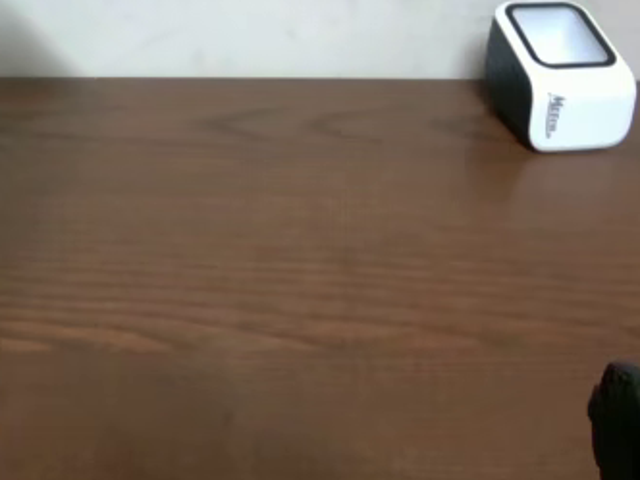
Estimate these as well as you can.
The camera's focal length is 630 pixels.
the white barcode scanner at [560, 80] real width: 11.9 cm.
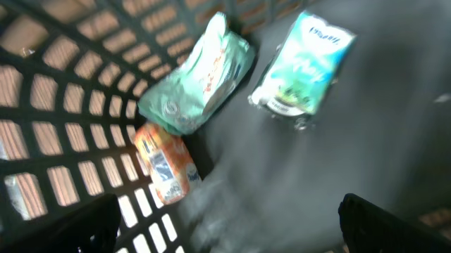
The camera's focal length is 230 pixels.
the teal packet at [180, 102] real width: 5.2 cm.
